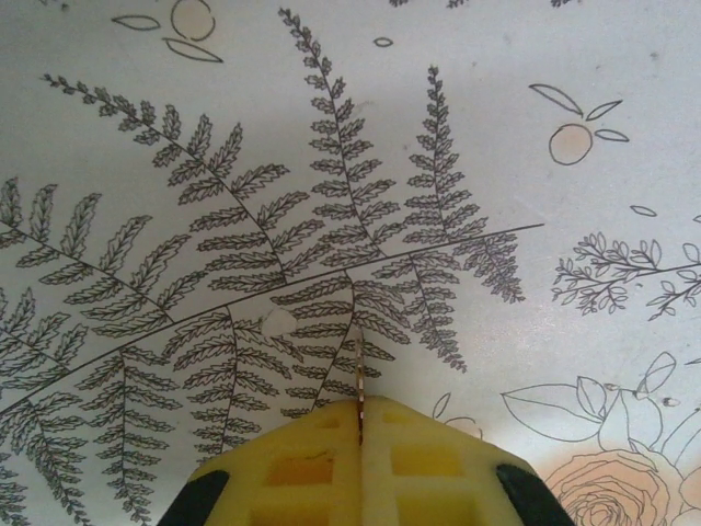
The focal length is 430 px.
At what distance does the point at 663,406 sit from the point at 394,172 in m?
0.083

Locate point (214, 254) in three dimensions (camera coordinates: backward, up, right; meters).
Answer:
(-0.084, 0.002, -0.028)

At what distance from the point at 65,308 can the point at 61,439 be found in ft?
0.100

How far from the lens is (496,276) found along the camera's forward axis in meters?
0.088

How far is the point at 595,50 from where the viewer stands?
0.078 metres

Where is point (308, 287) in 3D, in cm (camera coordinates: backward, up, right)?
(-8.6, -0.5, -0.9)

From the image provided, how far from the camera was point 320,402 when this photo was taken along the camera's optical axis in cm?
9.3

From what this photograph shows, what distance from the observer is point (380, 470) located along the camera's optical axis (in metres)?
0.063

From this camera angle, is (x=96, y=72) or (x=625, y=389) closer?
(x=96, y=72)

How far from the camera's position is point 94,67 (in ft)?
0.245

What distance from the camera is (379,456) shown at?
0.067 m

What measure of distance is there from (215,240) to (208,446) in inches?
1.84

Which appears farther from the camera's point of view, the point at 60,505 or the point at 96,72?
the point at 60,505

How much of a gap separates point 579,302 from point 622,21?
0.054 meters

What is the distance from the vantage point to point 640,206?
0.283 feet

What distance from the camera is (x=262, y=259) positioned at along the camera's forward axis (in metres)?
0.085

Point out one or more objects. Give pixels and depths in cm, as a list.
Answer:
- thin silvery metal key (358, 372): 9.1 cm
